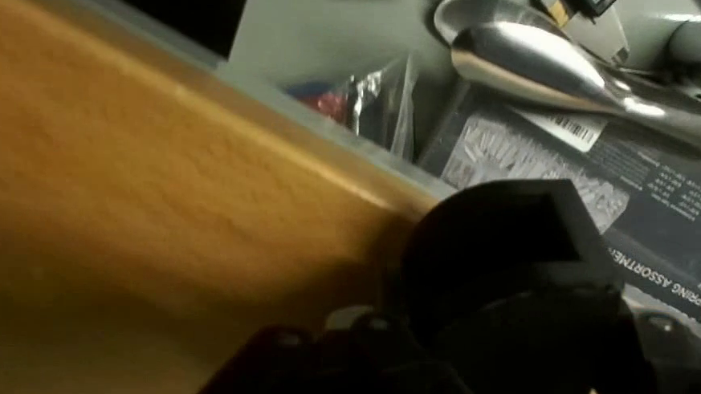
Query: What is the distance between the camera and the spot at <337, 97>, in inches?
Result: 11.4in
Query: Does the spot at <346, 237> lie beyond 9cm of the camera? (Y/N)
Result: Y
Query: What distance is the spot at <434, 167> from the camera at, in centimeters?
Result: 30.4cm
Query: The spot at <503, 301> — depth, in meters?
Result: 0.121m
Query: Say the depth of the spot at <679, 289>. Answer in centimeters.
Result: 33.5cm
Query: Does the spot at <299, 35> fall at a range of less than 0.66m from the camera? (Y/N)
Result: Y
